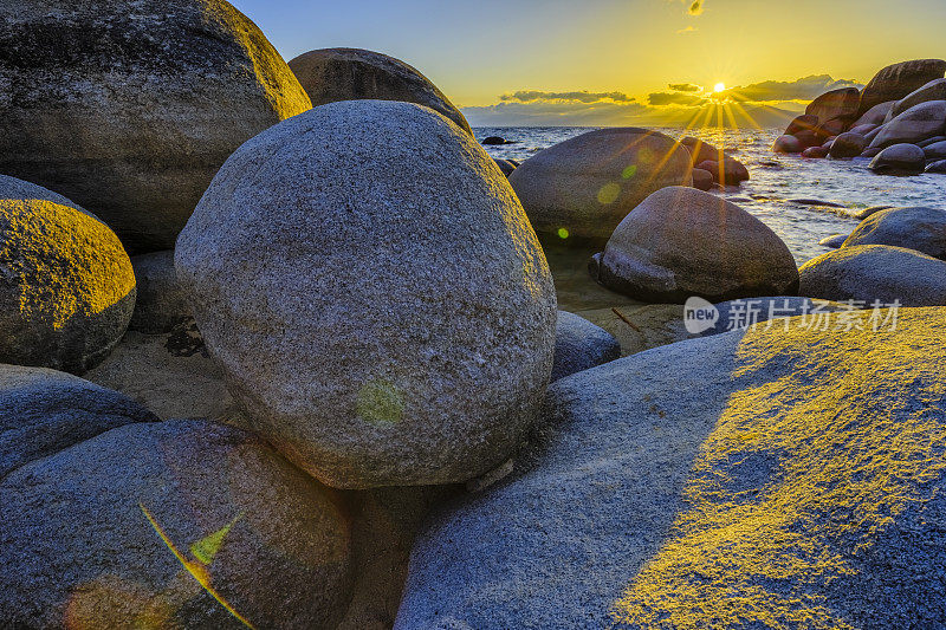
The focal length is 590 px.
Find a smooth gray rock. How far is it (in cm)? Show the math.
Position in the image: (374, 296)
Opposite edges: (271, 129), (484, 469)
Apparent size = sqrt((484 - 271)^2 + (469 - 129)^2) = 401 px
Actual size: about 120.0 cm
Depth = focal length * actual size / apparent size = 590 * 120.0 / 401 = 176.6 cm
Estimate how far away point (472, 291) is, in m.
1.763
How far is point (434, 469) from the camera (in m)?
1.780
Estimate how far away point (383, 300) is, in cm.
169.7
